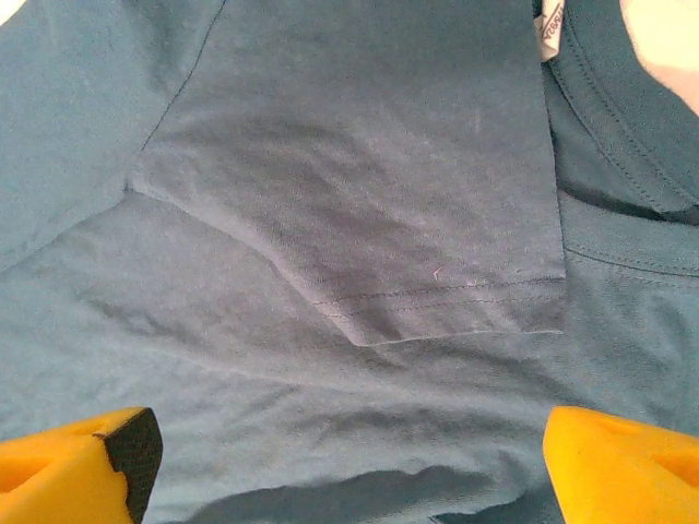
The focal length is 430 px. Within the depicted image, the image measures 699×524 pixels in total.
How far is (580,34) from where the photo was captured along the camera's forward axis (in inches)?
5.77

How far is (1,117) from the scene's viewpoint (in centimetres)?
24.3

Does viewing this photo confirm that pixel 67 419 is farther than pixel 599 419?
Yes

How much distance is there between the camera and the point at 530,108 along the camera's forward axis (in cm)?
15.6

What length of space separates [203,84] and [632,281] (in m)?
0.199

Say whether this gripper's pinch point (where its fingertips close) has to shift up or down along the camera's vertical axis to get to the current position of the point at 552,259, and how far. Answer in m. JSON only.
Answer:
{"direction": "up", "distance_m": 0.038}

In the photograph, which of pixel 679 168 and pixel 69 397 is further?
pixel 69 397

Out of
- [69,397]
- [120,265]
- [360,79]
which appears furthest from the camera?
[69,397]

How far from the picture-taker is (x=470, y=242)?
0.577 feet

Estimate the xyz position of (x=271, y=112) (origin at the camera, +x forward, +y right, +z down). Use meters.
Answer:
(0.190, -0.035, -0.068)

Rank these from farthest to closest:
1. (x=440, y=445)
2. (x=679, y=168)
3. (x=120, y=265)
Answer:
(x=120, y=265) → (x=440, y=445) → (x=679, y=168)

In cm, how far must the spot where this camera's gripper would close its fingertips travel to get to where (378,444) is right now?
13.3

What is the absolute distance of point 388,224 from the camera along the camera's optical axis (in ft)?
0.607

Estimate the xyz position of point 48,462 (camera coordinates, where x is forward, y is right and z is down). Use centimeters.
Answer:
(6.9, -4.9, 3.2)

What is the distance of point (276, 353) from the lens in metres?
0.221

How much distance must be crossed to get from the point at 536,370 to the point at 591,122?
3.90 inches

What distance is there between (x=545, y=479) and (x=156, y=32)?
0.271 m

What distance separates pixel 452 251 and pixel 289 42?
0.111 meters

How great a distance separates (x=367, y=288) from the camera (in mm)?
195

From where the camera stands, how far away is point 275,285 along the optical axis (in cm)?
21.1

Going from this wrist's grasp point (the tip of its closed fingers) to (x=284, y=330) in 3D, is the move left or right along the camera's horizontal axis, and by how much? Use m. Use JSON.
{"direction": "left", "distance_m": 0.033}

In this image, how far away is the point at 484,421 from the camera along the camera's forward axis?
19.3 centimetres

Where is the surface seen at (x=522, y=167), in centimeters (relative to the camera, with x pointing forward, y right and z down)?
(16.2, 6.6, -3.8)

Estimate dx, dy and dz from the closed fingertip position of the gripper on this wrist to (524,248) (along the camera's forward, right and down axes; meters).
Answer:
(0.076, 0.069, -0.043)

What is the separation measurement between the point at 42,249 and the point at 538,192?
278 mm

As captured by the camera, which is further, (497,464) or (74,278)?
(74,278)

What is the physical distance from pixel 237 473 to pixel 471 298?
0.175 m
